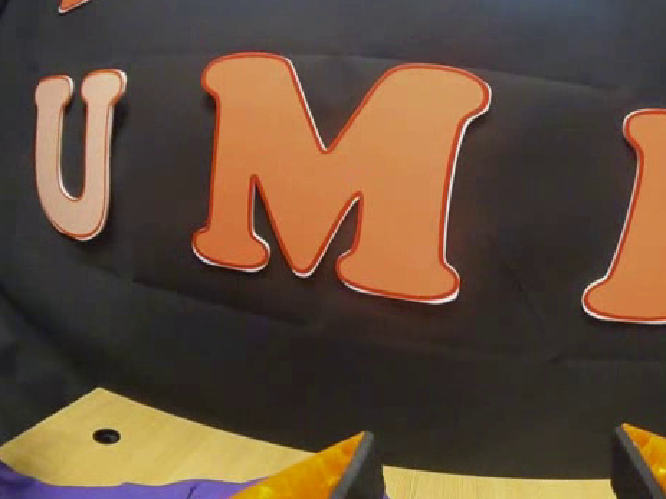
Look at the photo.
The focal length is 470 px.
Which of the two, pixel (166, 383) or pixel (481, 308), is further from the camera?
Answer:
Pixel (166, 383).
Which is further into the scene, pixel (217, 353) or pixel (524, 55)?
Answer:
Pixel (217, 353).
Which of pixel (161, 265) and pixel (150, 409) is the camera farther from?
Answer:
Pixel (150, 409).
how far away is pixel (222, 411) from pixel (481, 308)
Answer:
492 mm.
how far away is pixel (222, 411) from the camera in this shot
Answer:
737 mm.
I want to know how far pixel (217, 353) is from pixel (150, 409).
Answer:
289 mm.
